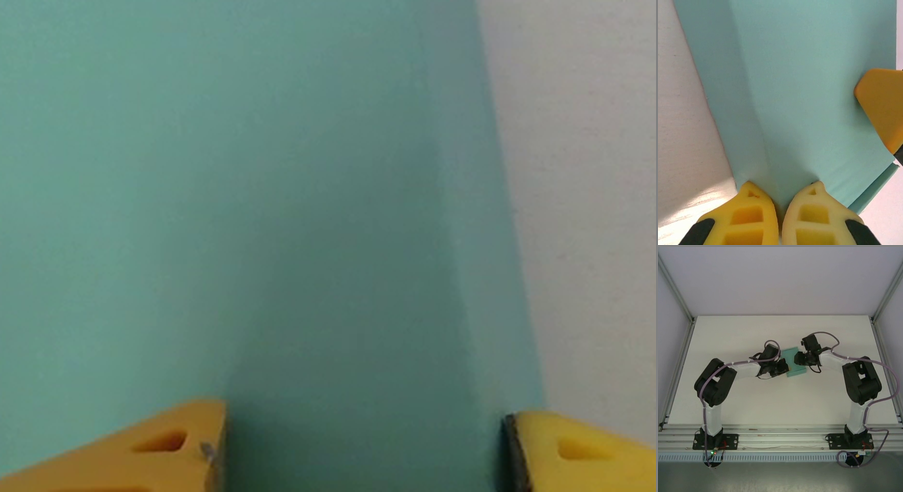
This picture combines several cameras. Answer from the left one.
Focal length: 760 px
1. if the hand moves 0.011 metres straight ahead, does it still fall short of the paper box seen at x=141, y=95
yes
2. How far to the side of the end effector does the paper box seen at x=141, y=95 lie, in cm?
For the paper box seen at x=141, y=95: 3.1 centimetres to the left.
